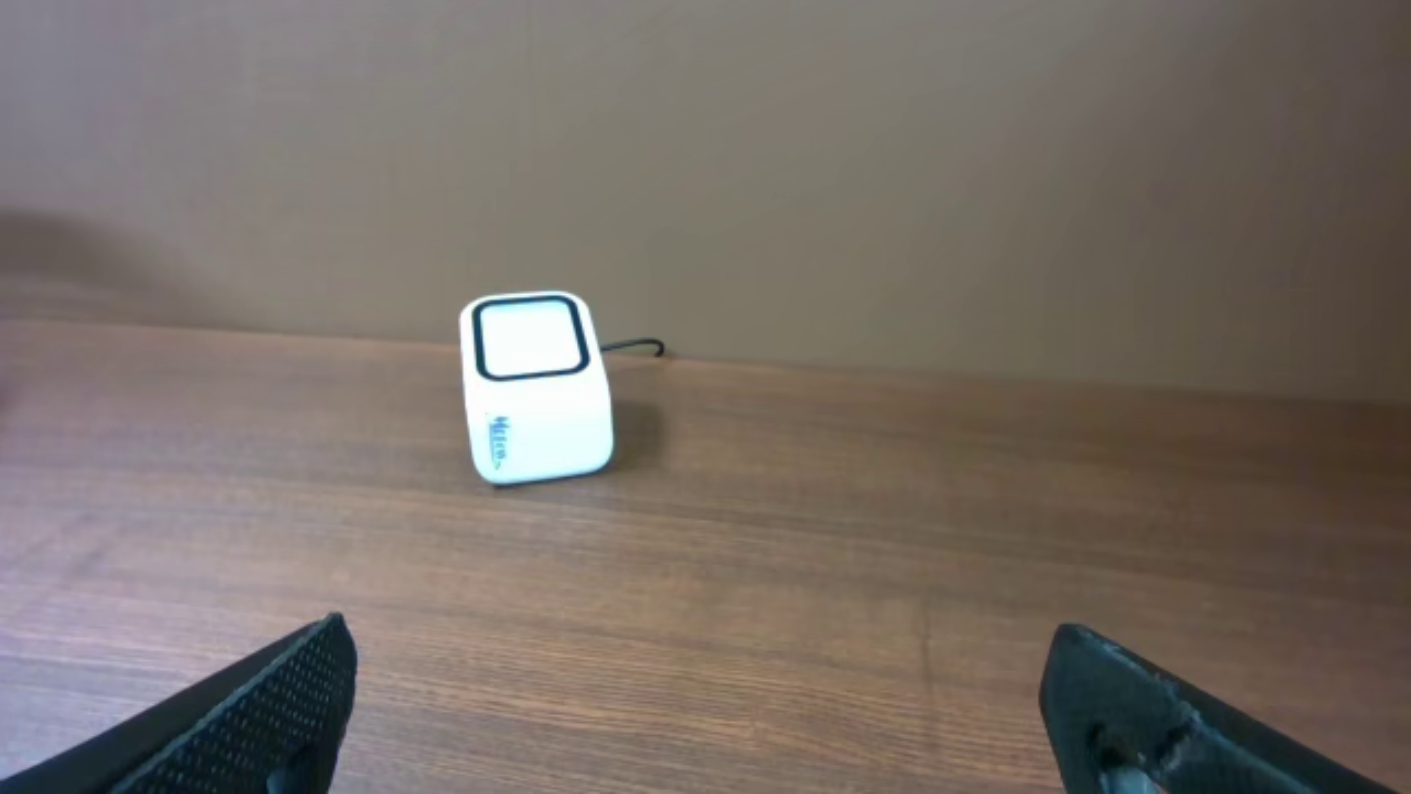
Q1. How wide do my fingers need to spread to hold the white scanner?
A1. 8.6 cm

